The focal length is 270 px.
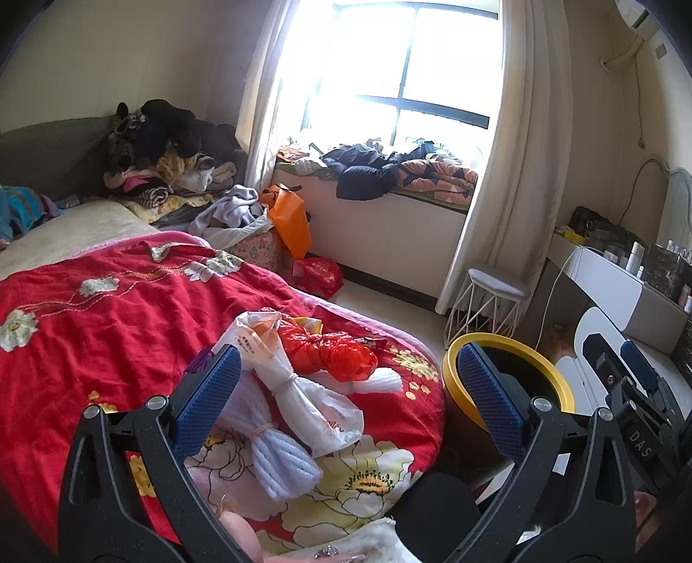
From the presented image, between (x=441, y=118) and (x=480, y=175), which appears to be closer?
(x=480, y=175)

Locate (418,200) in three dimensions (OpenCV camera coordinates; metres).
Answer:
(0.427, -0.444, 1.482)

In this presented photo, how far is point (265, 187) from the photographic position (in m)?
1.85

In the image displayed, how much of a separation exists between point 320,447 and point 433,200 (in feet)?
4.85

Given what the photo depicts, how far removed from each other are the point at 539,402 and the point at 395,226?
1.59m

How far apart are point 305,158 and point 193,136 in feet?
2.65

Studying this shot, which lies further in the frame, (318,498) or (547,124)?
(547,124)

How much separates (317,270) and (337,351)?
4.503 ft

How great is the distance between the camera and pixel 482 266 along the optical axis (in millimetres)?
1250

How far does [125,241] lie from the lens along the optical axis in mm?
571

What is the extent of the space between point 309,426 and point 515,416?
0.19m

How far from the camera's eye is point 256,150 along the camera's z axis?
165.2 cm

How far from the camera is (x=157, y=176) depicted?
1.27 metres

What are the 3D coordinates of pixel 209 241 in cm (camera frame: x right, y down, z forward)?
(-77.4, -19.8, 136.4)

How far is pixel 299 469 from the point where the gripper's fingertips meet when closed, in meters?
0.13

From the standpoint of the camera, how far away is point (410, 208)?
1.52 m

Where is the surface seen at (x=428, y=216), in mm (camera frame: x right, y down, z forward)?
(485, -347, 1487)

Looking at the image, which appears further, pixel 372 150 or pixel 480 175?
pixel 372 150

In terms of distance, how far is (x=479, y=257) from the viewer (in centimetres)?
130.0

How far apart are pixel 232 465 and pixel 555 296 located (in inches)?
64.43

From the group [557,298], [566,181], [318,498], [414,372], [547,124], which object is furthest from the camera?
[557,298]

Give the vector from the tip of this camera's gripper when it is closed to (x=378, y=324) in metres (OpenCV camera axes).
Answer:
(0.064, 0.059, 0.381)

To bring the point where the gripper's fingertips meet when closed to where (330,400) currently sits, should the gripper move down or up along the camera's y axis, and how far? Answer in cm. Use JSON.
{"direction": "down", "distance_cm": 8.3}

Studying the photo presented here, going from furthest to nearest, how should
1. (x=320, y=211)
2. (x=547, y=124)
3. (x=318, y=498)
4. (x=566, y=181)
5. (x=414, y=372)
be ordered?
(x=320, y=211)
(x=566, y=181)
(x=547, y=124)
(x=414, y=372)
(x=318, y=498)

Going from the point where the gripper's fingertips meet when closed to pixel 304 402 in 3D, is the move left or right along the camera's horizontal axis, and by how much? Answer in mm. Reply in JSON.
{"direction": "left", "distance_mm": 38}

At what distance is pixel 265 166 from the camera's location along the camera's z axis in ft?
5.83

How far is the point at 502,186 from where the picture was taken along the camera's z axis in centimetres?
113.8
